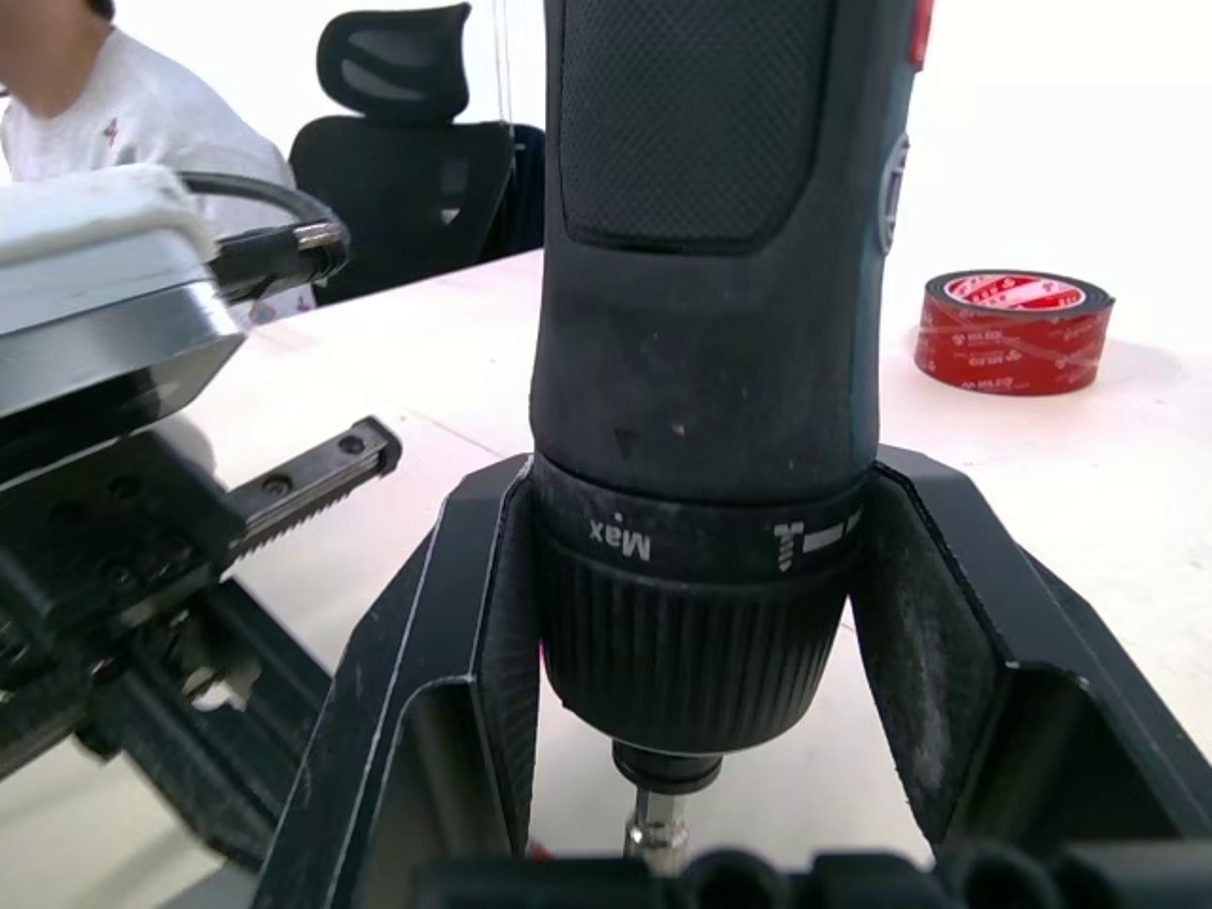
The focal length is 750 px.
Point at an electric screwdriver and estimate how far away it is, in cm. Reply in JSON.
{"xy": [726, 133], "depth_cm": 6.4}
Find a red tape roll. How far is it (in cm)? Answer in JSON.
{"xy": [1004, 332], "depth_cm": 43.4}
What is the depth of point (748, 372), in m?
0.069
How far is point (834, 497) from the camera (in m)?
0.075
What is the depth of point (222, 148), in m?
0.879
